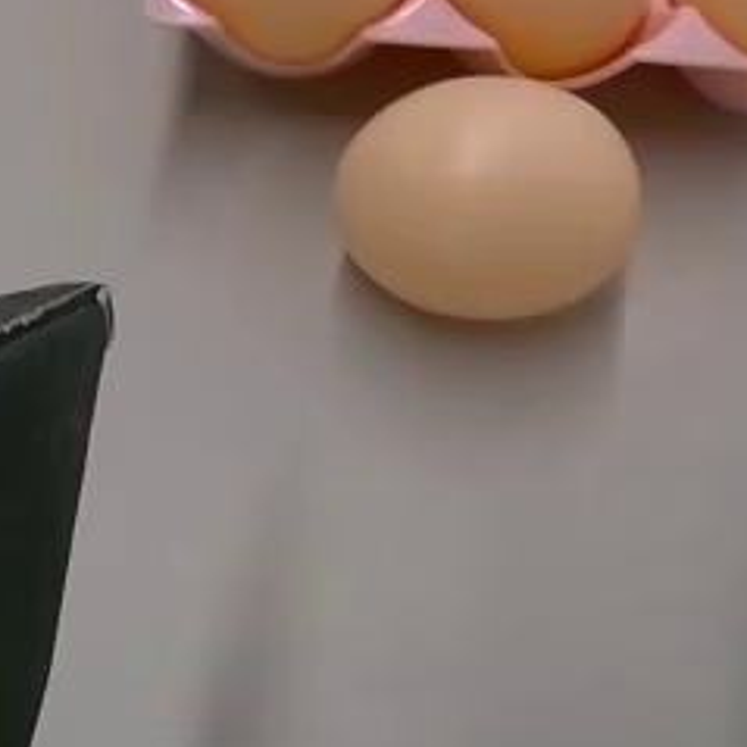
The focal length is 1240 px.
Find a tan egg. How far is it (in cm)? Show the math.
Position in the image: (492, 189)
Edge pixels: (339, 200), (639, 200)
Size in pixels = 639 - 339 = 300 px
Real size ≈ 4.7 cm
Distance = focal length · real size / size in pixels = 1240 · 4.7 / 300 = 19.4 cm
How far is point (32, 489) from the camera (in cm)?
8.1
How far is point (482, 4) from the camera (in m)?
0.204
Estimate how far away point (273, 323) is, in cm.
19.9
